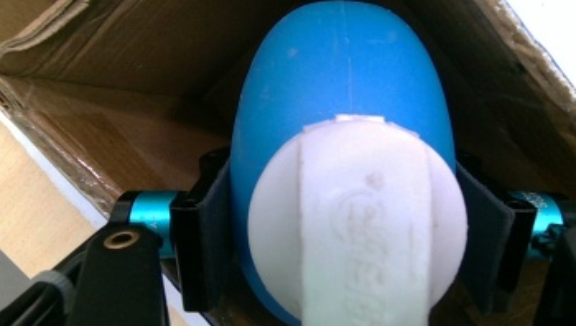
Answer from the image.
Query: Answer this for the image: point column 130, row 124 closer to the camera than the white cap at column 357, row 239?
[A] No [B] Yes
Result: [A] No
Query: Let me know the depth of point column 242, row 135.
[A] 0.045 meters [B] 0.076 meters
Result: [B] 0.076 meters
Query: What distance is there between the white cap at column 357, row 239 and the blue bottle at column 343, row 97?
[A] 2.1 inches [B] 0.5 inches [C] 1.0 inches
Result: [C] 1.0 inches
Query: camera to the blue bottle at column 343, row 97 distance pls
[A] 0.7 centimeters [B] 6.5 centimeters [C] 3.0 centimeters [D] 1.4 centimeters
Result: [B] 6.5 centimeters
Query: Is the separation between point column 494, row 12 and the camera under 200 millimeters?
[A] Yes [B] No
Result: [A] Yes
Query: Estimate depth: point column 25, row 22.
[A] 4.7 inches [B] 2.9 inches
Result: [A] 4.7 inches
